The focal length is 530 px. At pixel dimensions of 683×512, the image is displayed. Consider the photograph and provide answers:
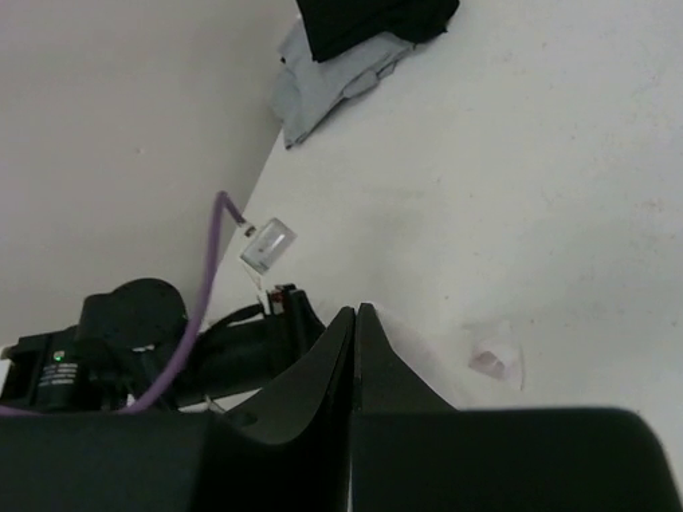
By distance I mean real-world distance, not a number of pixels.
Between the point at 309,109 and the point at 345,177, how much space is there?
0.484 ft

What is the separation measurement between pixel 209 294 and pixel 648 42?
640 millimetres

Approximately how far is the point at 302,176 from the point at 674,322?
0.536 meters

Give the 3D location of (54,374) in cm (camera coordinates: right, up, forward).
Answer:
(-21.1, -8.8, 40.1)

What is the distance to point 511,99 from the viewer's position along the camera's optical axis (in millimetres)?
525

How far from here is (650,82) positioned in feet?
1.371

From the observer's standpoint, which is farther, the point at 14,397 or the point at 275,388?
the point at 14,397

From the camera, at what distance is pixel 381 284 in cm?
56.2

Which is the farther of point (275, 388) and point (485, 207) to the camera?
point (485, 207)

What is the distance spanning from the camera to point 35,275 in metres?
0.751

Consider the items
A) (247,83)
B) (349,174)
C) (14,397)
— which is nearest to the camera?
(14,397)

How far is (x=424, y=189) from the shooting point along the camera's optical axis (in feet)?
1.868

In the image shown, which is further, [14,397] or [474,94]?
[474,94]

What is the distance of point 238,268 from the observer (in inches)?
31.64

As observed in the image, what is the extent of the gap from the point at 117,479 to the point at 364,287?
1.810ft

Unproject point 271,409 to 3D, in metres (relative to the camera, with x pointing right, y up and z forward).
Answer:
(-0.010, -0.023, 0.080)

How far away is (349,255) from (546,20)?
1.086ft

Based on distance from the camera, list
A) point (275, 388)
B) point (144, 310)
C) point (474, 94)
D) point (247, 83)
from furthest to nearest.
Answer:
point (247, 83)
point (474, 94)
point (144, 310)
point (275, 388)

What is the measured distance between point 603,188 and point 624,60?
125 millimetres

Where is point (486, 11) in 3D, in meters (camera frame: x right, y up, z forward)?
(0.171, 0.290, 0.608)

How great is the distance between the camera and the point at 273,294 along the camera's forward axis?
420mm

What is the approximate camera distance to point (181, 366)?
0.379 m

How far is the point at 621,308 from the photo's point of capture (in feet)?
1.211
